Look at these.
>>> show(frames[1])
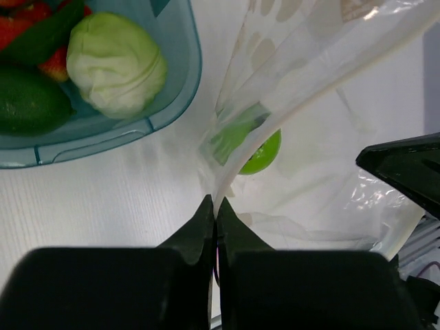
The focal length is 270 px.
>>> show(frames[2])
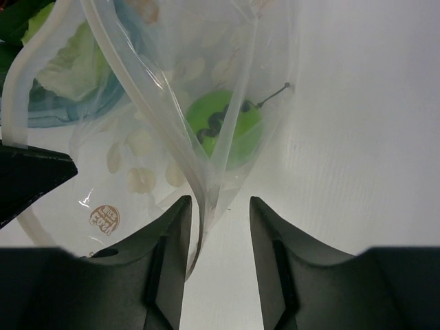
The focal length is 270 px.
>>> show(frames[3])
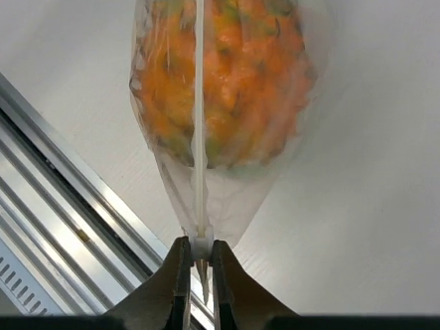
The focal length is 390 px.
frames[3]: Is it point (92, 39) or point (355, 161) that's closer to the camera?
Point (355, 161)

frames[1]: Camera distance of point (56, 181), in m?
Approximately 0.300 m

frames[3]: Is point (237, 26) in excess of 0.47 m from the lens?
Nope

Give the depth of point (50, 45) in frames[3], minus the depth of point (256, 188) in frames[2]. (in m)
0.094 m

